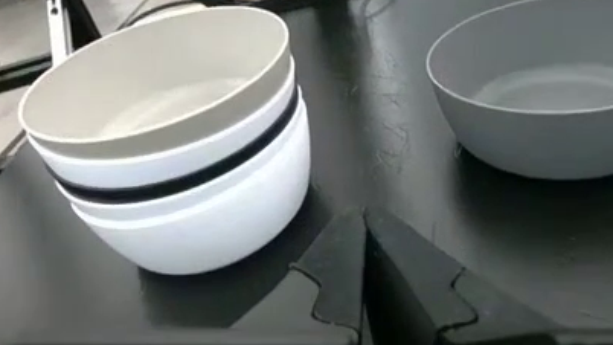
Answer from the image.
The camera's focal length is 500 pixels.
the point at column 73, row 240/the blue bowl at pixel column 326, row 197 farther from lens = not in frame
black bowl pixel = column 192, row 182
distance from camera to the point at column 354, row 194 = 32.6 cm
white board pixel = not found
